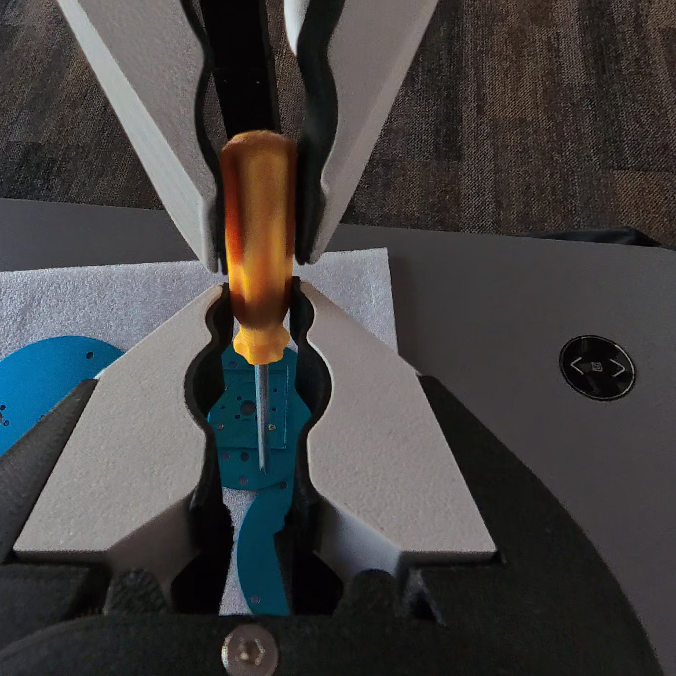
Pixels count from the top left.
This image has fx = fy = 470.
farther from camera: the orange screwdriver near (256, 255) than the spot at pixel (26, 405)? no
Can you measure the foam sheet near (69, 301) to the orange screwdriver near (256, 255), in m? roughly 0.208 metres
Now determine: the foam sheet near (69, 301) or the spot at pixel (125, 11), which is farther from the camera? the foam sheet near (69, 301)
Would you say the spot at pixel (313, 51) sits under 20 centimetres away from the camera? yes
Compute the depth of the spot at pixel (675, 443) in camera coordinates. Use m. roughly 0.251 metres
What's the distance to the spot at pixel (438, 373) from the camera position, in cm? roughly 25.9 centimetres
